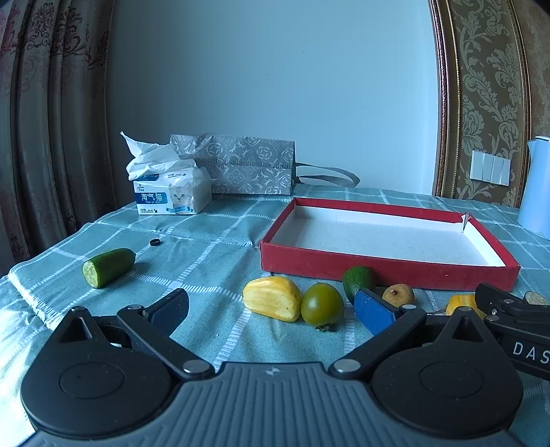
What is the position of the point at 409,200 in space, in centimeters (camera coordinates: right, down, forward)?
(32.6, -6.7, 54.6)

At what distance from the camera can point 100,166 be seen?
896mm

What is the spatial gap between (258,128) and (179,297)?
0.771 m

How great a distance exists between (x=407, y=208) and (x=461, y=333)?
0.353 meters

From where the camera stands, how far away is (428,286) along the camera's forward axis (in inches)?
9.06

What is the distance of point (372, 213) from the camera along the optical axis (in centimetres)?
40.4

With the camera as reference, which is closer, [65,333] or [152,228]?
[65,333]

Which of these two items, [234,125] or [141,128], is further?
[141,128]

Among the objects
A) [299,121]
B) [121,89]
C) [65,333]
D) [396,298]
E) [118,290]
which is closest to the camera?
[65,333]

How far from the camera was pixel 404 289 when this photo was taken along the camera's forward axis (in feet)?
0.664

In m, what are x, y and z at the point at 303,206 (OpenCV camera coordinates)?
(0.052, -0.039, 0.432)

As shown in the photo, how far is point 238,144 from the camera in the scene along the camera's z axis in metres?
0.529

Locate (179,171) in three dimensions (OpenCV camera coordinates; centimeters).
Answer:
(-17.0, -10.5, 44.1)

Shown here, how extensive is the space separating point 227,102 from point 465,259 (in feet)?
2.654

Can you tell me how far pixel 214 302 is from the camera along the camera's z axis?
0.225 meters

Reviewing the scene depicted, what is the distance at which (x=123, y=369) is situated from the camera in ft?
0.167

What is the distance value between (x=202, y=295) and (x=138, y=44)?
3.557 feet

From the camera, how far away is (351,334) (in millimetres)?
191

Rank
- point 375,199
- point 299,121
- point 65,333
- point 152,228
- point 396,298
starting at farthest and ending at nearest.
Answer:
point 299,121 → point 375,199 → point 152,228 → point 396,298 → point 65,333

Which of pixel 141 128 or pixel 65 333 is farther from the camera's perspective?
pixel 141 128

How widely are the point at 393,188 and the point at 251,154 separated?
1.635 feet

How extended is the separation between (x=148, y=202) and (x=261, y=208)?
0.716 ft

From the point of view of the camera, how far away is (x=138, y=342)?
0.070 metres
